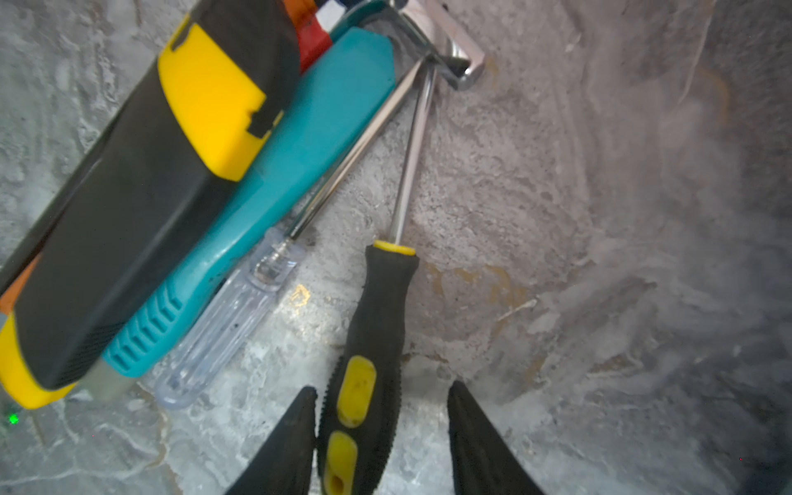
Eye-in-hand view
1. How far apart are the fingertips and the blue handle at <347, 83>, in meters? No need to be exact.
0.10
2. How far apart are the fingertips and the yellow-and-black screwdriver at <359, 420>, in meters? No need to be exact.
0.02
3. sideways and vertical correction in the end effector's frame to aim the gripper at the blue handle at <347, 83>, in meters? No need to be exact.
left: 0.01, then up: 0.09
